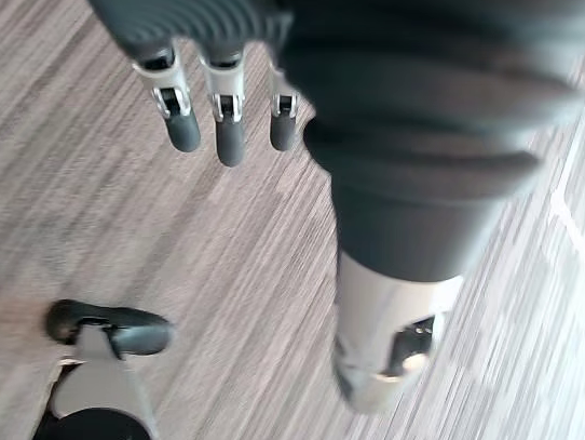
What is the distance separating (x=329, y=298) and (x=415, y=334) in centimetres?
71.3

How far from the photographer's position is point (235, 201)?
24.78 inches

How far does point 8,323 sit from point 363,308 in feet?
1.921

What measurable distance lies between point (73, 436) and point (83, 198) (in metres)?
0.339

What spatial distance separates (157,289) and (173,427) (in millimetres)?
272

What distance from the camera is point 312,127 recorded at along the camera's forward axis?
0.205ft

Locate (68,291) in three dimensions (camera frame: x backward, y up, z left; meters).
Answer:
(-0.493, -0.111, 0.350)

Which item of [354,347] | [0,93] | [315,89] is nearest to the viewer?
[315,89]

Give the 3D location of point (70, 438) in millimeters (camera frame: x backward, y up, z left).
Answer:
(-275, -190, 194)

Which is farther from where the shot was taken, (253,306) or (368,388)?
(253,306)

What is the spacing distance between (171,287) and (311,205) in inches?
13.27

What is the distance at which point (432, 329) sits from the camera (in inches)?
3.52

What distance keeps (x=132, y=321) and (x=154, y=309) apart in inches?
1.62

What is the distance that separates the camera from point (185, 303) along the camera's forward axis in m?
0.593

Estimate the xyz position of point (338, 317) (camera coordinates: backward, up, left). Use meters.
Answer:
(-0.117, -0.035, -0.016)

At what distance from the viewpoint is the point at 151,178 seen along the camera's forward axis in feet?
1.781

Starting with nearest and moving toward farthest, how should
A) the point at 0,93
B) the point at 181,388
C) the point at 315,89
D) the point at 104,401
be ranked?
the point at 315,89, the point at 104,401, the point at 0,93, the point at 181,388

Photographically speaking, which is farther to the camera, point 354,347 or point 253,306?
point 253,306

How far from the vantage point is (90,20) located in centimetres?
48.4

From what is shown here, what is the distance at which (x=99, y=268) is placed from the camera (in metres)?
0.513

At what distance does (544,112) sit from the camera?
51 mm

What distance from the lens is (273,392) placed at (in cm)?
71.8

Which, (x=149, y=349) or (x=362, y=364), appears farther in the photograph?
(x=149, y=349)
